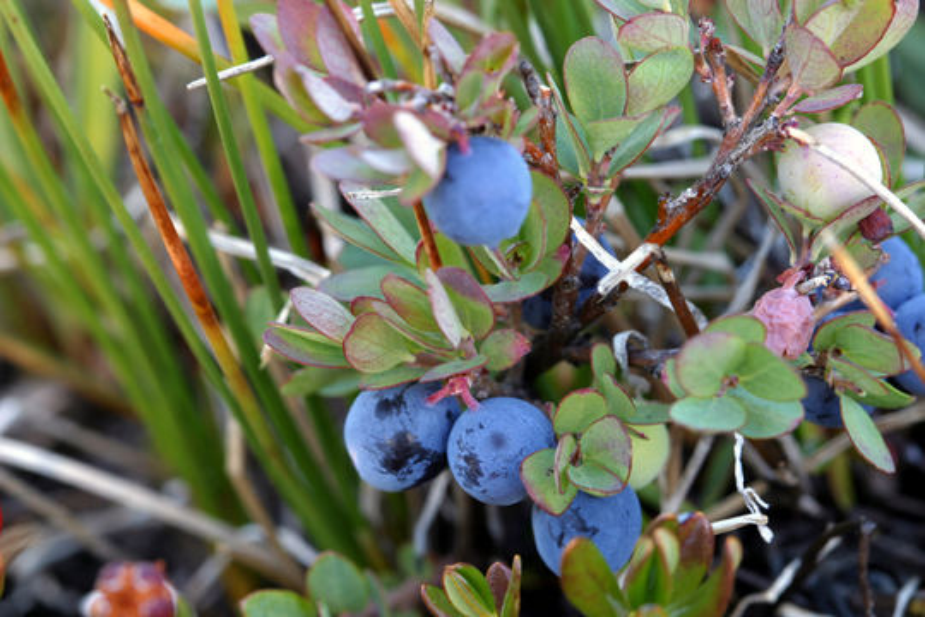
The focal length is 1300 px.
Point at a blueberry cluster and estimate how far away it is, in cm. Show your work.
Position in the image: (478, 463)
Opposite edges: (352, 405), (639, 532)
Span in pixels = sqrt((639 - 352)^2 + (532 - 405)^2) = 314 px
Actual span ≈ 2.2 cm
Depth = focal length * actual span / span in pixels = 1300 * 2.2 / 314 = 9.1 cm
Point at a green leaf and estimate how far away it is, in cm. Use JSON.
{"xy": [357, 233], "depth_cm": 9.8}
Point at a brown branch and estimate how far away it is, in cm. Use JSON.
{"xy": [675, 297], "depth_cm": 9.7}
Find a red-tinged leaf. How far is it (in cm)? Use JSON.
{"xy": [304, 347], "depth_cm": 9.5}
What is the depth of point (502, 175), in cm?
7.8
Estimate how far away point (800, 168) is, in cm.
9.2
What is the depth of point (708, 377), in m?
0.085
